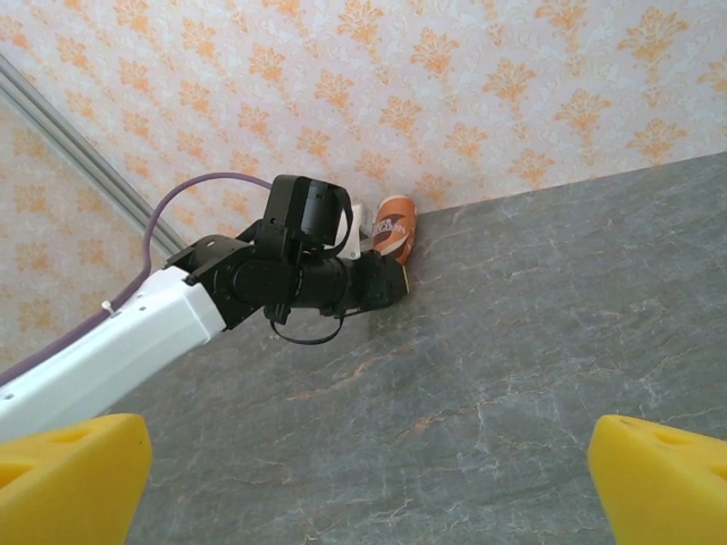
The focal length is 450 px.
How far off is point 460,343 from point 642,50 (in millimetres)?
365

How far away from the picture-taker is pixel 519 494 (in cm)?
36.7

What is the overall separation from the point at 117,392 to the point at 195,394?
0.341 metres

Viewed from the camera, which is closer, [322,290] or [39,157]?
[322,290]

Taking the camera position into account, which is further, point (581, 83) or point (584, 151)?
point (584, 151)

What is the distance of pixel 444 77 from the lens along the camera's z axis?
537 mm

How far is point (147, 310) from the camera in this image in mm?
321

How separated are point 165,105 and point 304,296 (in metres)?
0.455

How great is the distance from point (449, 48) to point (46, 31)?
0.577 metres

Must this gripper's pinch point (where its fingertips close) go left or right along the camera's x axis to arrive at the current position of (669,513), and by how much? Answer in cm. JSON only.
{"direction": "right", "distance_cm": 4.8}

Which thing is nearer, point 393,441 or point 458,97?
point 393,441

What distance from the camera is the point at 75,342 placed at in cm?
31.0

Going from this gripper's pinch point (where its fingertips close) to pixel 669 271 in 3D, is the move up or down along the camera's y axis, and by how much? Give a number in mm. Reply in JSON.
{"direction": "up", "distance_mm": 32}

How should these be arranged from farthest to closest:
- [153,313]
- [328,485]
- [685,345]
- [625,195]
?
[625,195] → [328,485] → [685,345] → [153,313]

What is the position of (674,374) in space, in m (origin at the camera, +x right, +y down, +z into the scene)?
(0.262, 0.090, 0.376)

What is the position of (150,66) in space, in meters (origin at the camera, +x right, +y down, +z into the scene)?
(-0.313, -0.291, 0.632)

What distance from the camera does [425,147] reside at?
0.615 metres

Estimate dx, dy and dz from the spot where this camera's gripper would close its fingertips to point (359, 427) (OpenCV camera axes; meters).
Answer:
(-0.010, 0.137, 0.387)

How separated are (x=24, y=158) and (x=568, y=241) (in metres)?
0.835

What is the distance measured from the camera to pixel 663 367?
38.3 centimetres

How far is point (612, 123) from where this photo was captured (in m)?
0.524

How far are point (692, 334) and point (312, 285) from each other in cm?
34.5

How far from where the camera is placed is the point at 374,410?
19.19 inches

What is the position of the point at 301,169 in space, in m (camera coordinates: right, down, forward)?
(-0.105, -0.157, 0.704)

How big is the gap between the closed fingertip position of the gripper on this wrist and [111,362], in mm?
284

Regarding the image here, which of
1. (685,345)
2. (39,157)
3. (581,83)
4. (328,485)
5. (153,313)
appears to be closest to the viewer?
(153,313)

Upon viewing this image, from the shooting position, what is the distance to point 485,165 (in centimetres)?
61.1
